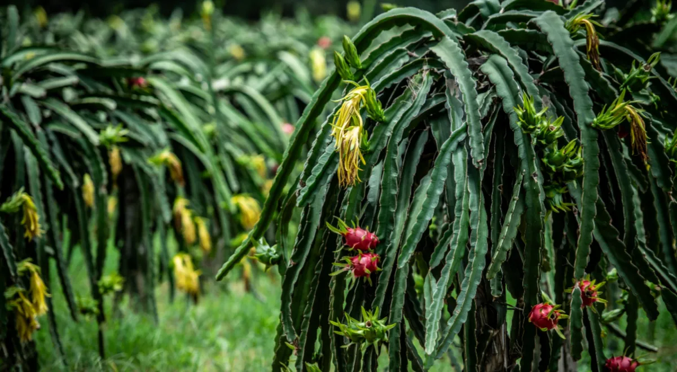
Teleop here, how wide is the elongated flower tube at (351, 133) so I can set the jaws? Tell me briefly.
Around 0.08 metres across.
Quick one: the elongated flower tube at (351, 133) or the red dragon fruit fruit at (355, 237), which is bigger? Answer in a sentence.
It'd be the elongated flower tube.
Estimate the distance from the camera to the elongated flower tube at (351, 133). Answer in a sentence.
It's 1.98 metres away.
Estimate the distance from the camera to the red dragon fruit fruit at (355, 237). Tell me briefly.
Approximately 1.98 metres.
